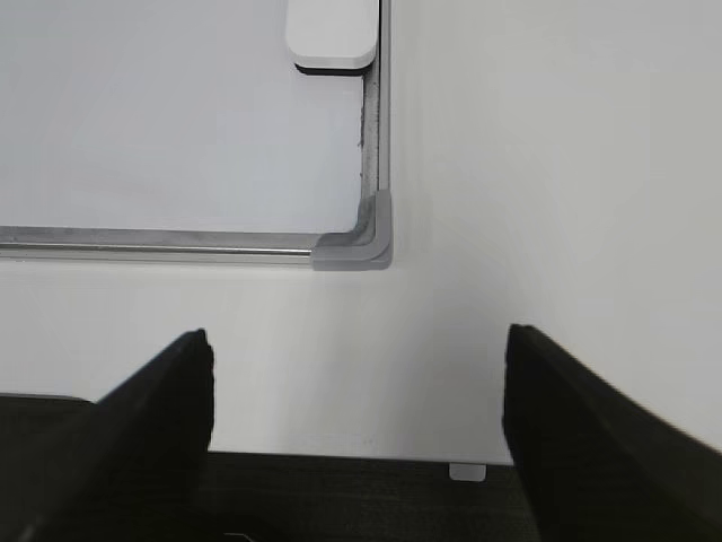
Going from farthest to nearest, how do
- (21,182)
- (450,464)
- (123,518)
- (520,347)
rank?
1. (21,182)
2. (450,464)
3. (520,347)
4. (123,518)

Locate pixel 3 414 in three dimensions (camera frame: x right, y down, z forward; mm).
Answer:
(-194, 89, 301)

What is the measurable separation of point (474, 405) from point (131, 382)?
23.8 centimetres

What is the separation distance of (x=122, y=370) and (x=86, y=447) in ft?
0.848

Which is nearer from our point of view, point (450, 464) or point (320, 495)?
point (450, 464)

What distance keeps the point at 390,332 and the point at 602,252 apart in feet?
0.451

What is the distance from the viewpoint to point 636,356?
311 millimetres

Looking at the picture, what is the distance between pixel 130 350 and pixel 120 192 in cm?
10.3

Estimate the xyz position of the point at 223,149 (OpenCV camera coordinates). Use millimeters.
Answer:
(-92, -66, 365)

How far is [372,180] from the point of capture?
34.7 centimetres

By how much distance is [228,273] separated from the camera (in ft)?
1.093

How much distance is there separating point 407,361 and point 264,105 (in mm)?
197

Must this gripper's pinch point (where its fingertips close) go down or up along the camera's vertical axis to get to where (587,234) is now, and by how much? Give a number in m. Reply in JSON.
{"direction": "up", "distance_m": 0.035}

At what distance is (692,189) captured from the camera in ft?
1.153

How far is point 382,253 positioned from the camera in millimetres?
324

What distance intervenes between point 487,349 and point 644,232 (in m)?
0.124

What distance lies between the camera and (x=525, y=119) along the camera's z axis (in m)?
0.373

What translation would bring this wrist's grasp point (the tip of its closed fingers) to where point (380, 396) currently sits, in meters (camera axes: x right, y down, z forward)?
(0.011, 0.055, 0.183)

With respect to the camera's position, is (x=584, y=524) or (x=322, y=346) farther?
(x=322, y=346)

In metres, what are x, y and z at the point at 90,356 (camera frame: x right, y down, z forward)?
(-0.154, 0.060, 0.315)

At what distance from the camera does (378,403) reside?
0.303 m

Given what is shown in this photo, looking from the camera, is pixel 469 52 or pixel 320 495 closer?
pixel 469 52

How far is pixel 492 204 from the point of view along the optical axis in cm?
34.9

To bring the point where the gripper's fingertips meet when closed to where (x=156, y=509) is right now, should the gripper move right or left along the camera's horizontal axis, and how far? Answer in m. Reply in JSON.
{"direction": "left", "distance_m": 0.032}

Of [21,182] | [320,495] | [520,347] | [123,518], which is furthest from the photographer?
[320,495]

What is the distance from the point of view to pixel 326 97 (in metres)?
0.379

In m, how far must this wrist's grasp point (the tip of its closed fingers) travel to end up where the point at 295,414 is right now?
0.194
